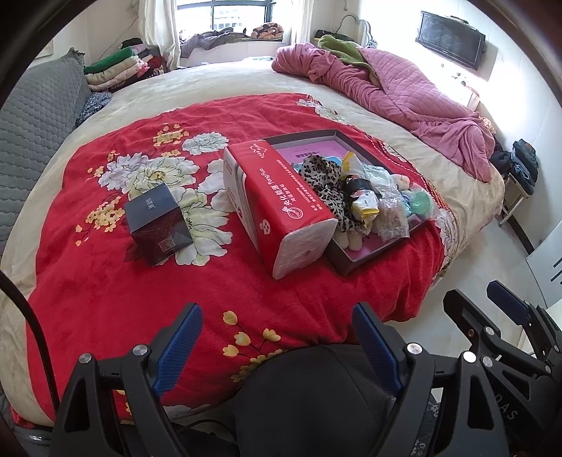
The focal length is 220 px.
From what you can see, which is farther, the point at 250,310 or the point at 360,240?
the point at 360,240

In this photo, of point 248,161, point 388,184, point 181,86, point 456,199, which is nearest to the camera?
point 248,161

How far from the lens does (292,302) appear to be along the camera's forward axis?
0.809ft

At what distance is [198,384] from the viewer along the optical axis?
0.645ft

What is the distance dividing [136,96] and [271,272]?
1263mm

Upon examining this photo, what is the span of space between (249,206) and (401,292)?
9.85 inches

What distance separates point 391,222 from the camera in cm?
26.3

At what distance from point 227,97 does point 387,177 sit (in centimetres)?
67.2

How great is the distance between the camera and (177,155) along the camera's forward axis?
408 mm

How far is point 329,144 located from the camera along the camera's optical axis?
0.46m

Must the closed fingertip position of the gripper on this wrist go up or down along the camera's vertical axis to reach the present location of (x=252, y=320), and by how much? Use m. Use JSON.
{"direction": "down", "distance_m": 0.048}

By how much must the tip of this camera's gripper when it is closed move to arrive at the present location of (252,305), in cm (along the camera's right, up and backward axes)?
(-3.0, -3.3, -10.9)

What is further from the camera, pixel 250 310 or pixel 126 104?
pixel 126 104

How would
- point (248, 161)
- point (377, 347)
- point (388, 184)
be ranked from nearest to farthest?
1. point (377, 347)
2. point (248, 161)
3. point (388, 184)

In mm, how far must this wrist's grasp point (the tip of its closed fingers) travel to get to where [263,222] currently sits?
116

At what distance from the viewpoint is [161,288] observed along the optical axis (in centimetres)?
24.9

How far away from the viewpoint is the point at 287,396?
179 millimetres

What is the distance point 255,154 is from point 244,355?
0.25 m

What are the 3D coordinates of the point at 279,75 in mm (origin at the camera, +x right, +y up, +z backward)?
(1, 938, -918)

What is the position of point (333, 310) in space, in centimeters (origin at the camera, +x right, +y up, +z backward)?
(6.7, -8.0, -25.3)

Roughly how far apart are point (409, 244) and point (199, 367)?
0.35 metres

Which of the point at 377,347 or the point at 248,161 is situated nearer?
the point at 377,347

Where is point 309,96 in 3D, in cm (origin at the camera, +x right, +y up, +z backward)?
(11.4, 56.6, -67.0)

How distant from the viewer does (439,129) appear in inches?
22.25

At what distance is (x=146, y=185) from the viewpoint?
1.122ft

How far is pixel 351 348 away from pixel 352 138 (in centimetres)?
48.4

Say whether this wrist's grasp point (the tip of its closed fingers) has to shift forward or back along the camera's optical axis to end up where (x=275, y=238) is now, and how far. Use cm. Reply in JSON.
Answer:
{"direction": "forward", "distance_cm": 8.5}
